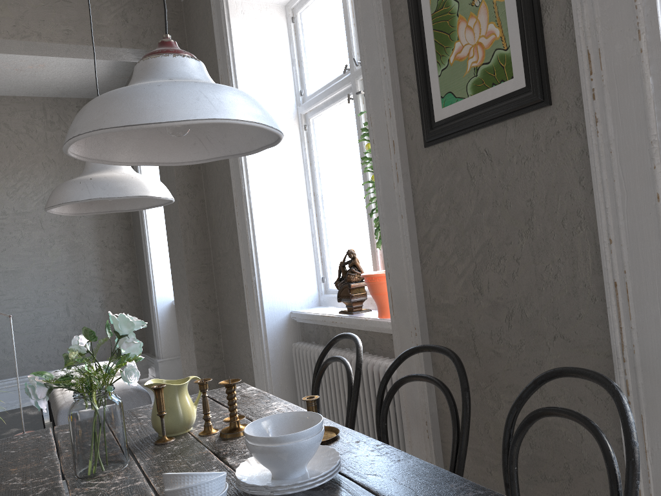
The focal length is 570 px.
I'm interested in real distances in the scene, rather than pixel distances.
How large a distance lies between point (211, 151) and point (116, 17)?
3282 millimetres

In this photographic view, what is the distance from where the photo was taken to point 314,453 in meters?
1.26

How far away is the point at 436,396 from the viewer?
200cm

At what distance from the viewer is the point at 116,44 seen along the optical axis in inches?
153

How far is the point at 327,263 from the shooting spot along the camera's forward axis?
347 centimetres

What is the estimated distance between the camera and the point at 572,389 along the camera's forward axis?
1.49 meters

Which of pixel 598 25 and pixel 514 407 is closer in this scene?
pixel 598 25

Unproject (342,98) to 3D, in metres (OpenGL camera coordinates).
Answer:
(-0.07, 0.81, -3.11)

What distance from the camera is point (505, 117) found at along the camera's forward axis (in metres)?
1.58

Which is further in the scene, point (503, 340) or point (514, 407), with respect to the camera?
point (503, 340)

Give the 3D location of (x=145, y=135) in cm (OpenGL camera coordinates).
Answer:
(-42, 23, -115)

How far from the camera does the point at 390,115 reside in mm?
2007

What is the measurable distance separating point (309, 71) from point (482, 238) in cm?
216

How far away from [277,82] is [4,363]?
467cm

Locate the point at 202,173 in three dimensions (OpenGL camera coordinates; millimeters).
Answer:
(-1101, 537, -4119)

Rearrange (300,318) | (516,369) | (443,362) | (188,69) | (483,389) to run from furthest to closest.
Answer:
(300,318)
(443,362)
(483,389)
(516,369)
(188,69)

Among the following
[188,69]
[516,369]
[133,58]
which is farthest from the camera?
[133,58]

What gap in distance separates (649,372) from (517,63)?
84 centimetres

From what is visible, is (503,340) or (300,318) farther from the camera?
(300,318)

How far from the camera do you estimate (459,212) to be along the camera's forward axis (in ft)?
5.89

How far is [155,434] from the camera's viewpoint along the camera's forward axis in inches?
70.4

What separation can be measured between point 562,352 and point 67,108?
652cm

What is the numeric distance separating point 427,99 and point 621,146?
73 cm
